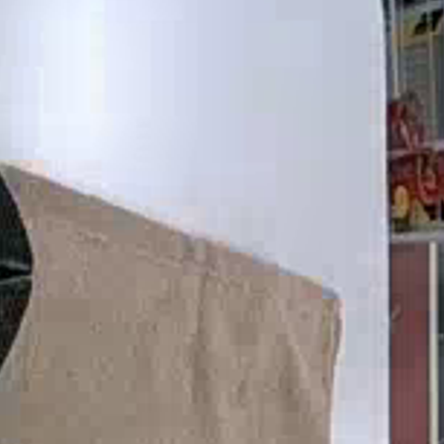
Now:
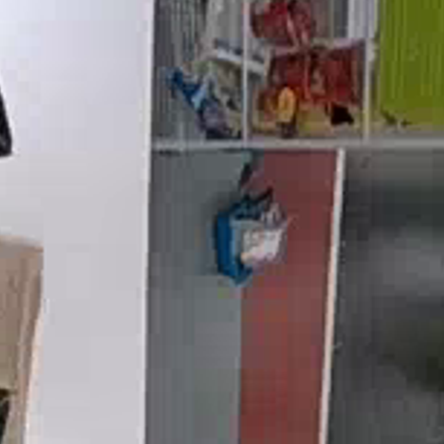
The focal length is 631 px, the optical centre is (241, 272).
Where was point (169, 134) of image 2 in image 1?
hidden
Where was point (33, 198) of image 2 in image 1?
[330, 257]
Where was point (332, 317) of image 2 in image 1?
[435, 414]
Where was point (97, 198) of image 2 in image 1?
[362, 260]
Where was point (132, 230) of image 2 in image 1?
[380, 287]
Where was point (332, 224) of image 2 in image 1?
[429, 319]
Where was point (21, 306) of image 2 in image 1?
[326, 341]
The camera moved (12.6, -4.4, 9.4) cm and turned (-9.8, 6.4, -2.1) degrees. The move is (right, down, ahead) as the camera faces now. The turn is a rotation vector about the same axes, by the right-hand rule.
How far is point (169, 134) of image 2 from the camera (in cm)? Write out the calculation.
In image 1: hidden, so can't triangulate
Estimated depth ~ 162.5 cm
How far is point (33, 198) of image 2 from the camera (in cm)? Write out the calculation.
In image 1: (330, 257)
Lens distortion: small
Without the rotation = (330, 257) rotated by (9.8, -6.4, 2.1) degrees = (262, 150)
Shift in x = 262 - 33 = 229 px
Pixels from centre = 262 - 241 = 21 px
Depth = (focal length * move right - pixels from centre * move ahead) / shift = (631 * 12.6 - 21 * 9.4) / 229 = (7950.6 - 197.4) / 229 = 7753.2 / 229 = 33.9 cm
